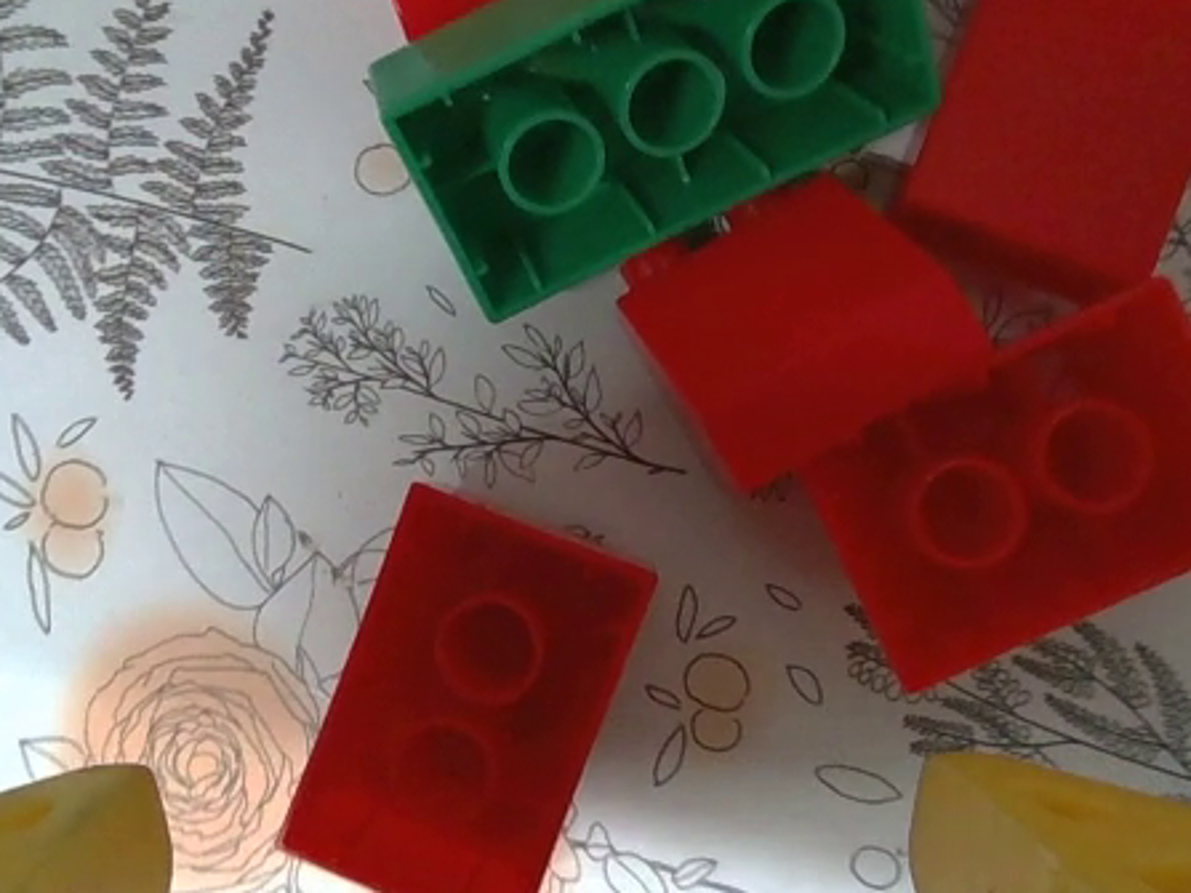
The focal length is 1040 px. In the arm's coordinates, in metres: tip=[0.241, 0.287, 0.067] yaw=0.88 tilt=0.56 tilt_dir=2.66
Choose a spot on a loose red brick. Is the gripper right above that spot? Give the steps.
Loose red brick: pixel (467, 713)
Where the gripper would land: (570, 740)
Offset right in the image ≈ -0.012 m
Offset up in the image ≈ 0.003 m
Image right, in the arm's axes = (cos(yaw), sin(yaw)) = (cos(0.88), sin(0.88)) = (0.637, 0.771)
Image up, in the arm's axes = (-sin(yaw), cos(yaw)) = (-0.771, 0.637)
Move = offset right × image right + offset up × image up = -0.012 × (0.637, 0.771) + 0.003 × (-0.771, 0.637) = (-0.010, -0.007) m
New position = tip + move = (0.241, 0.287) + (-0.010, -0.007) = (0.231, 0.280) m
Distance to move = √((-0.010)² + (-0.007)²) = 0.012 m
Lined up (within 0.02 m)? 0.012 < 0.02, so yes
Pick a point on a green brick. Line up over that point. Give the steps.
Green brick: pixel (659, 73)
Where the gripper would land: (570, 740)
Offset right in the image ≈ 0.013 m
Offset up in the image ≈ 0.080 m
Image right, in the arm's axes = (cos(yaw), sin(yaw)) = (cos(0.88), sin(0.88)) = (0.637, 0.771)
Image up, in the arm's axes = (-sin(yaw), cos(yaw)) = (-0.771, 0.637)
Move = offset right × image right + offset up × image up = 0.013 × (0.637, 0.771) + 0.080 × (-0.771, 0.637) = (-0.053, 0.061) m
New position = tip + move = (0.241, 0.287) + (-0.053, 0.061) = (0.188, 0.348) m
Distance to move = √((-0.053)² + 0.061²) = 0.081 m
Lined up to begin with (within 0.02 m)? 0.081 ≥ 0.02, so no
